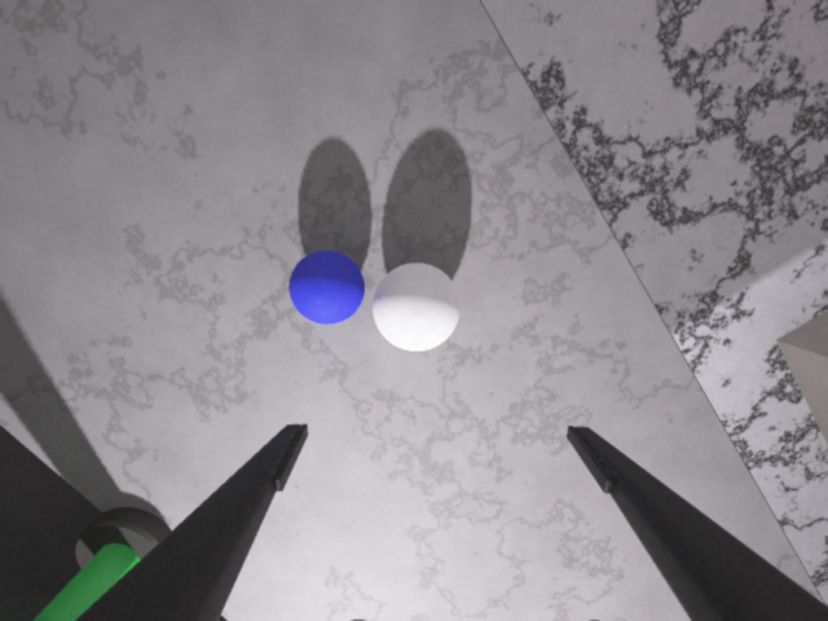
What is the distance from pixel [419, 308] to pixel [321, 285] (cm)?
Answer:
7
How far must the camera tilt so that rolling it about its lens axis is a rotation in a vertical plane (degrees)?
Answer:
75
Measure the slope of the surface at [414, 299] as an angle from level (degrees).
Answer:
23
